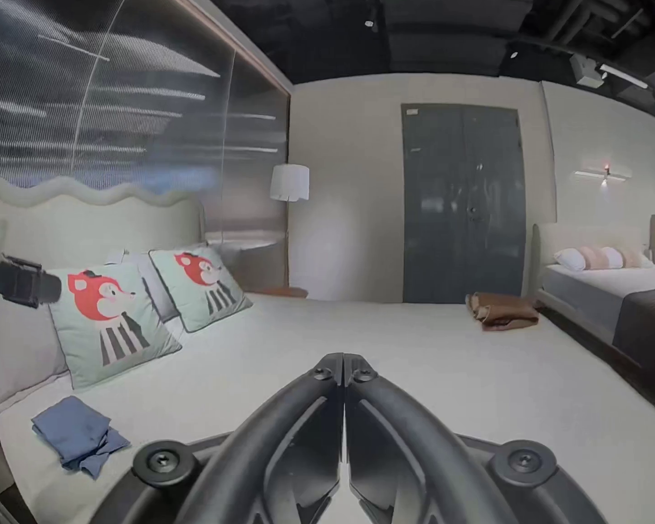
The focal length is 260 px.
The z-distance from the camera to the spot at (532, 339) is 71.7 centimetres.
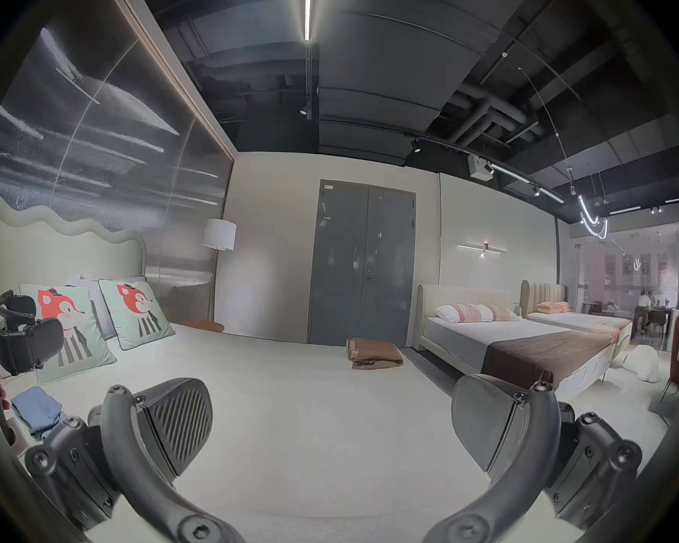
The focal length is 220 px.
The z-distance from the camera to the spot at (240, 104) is 274.1 centimetres.
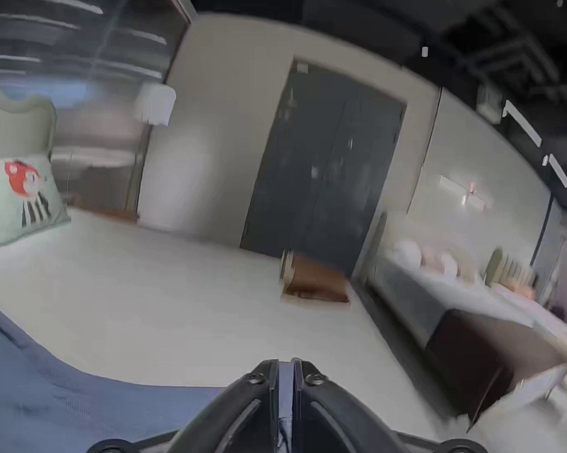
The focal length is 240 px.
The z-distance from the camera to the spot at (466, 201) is 274.3 centimetres.
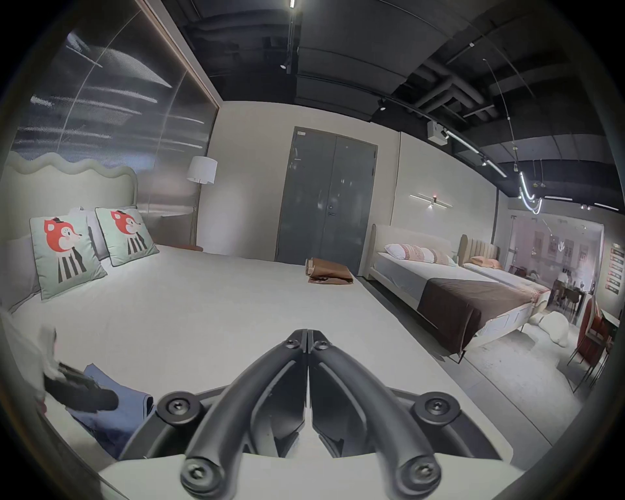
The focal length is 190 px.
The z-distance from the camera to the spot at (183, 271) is 83.2 centimetres.
